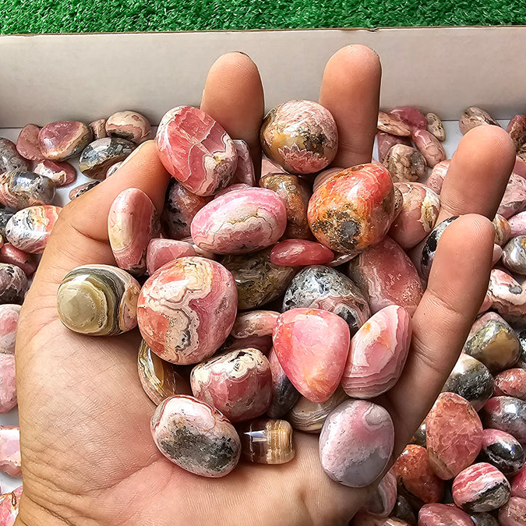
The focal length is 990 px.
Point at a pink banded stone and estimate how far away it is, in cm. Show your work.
Location: (187, 308)
Endpoints: (160, 356), (214, 262)
Span in the image = sqrt((214 - 160)**2 + (356 - 262)**2) = 108 px
True span ~ 3.0 cm
Depth = focal length * true span / span in the image = 990 * 3.0 / 108 = 27.5 cm
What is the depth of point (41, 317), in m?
0.304
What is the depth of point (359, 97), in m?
0.327
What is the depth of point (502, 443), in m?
0.349
